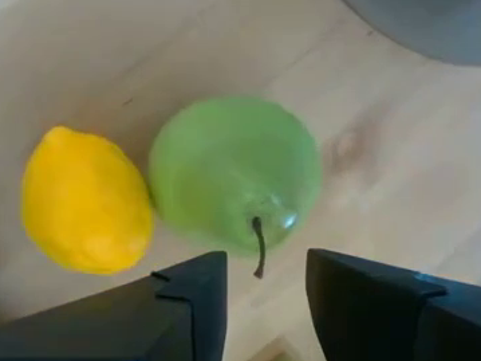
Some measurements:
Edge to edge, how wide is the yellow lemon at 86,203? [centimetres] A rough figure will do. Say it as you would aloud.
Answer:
five centimetres
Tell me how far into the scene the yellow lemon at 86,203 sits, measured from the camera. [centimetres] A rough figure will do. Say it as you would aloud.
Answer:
seventeen centimetres
